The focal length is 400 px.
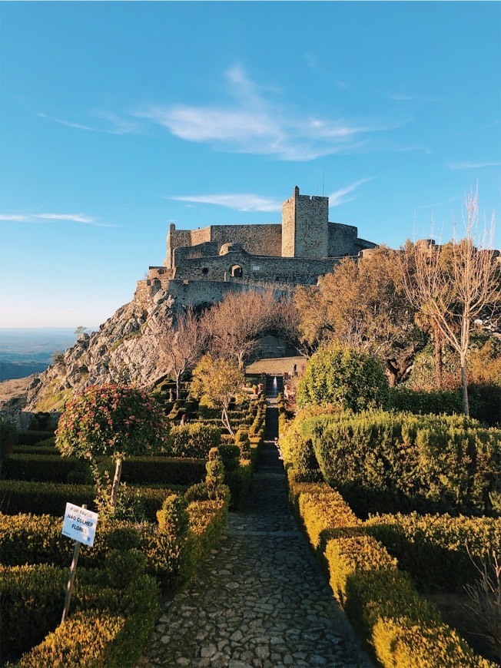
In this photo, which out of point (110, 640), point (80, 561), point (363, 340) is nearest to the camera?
point (110, 640)

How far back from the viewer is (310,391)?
1259 centimetres

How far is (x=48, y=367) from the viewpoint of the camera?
155ft

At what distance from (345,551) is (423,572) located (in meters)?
1.43

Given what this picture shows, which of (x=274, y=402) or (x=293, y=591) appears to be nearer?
(x=293, y=591)

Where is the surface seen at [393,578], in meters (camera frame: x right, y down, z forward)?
(1.60, 2.75, 4.47)

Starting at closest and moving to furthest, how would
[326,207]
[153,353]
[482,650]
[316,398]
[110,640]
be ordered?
[110,640] < [482,650] < [316,398] < [153,353] < [326,207]

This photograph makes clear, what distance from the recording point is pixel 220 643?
4.40 m

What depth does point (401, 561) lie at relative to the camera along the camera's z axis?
561cm

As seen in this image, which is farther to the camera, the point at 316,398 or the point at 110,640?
the point at 316,398

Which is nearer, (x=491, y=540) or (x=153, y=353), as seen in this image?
(x=491, y=540)

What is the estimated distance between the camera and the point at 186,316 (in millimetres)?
40438

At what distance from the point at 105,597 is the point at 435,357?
724 inches

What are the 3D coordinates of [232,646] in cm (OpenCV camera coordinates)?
(-20, 342, 434)

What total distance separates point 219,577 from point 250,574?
0.49 m

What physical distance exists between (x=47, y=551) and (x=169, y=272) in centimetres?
4372

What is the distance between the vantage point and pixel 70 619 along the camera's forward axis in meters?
3.78

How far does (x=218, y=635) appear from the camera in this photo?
14.9 ft

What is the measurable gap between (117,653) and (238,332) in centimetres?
3068

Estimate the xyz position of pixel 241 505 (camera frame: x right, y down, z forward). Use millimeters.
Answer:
(-219, 4247, 9820)

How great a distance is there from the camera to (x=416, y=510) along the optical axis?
26.1 feet

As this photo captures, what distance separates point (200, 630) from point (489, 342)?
18.9 meters

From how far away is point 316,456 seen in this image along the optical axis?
28.5 feet
